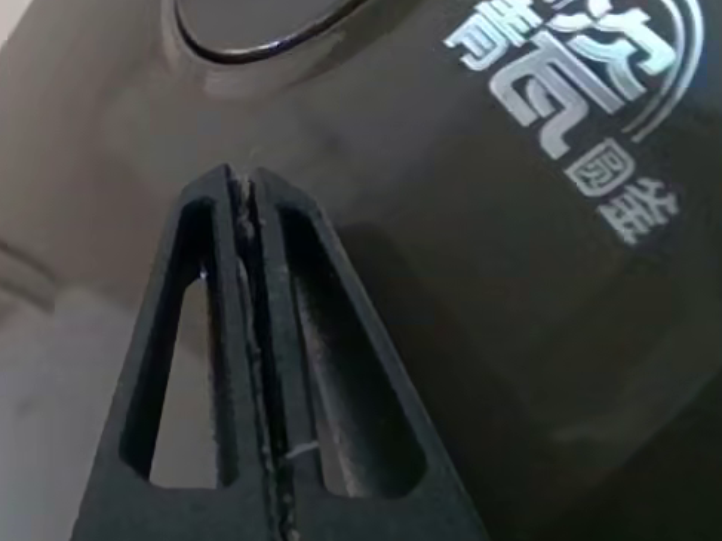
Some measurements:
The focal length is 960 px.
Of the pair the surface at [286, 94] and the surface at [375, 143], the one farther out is the surface at [286, 94].
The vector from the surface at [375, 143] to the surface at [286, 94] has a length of 1.1in.
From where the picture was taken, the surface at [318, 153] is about 5.8in away.
